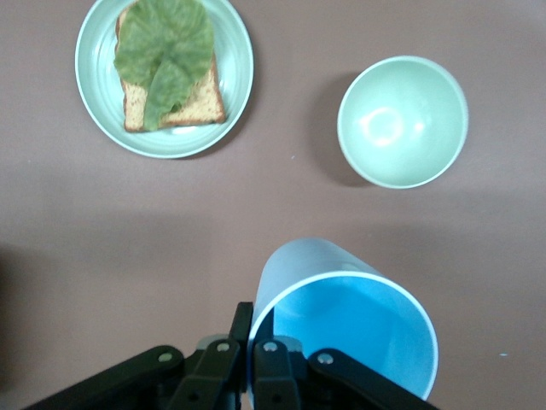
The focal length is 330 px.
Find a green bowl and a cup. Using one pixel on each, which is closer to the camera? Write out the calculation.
Green bowl: at (403, 117), depth ~ 38.4 cm
Cup: at (333, 302), depth ~ 21.2 cm
Depths: 21.2 < 38.4
Closer to the camera: cup
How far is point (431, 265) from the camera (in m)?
0.418
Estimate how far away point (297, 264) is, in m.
0.152
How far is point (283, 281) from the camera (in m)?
0.137
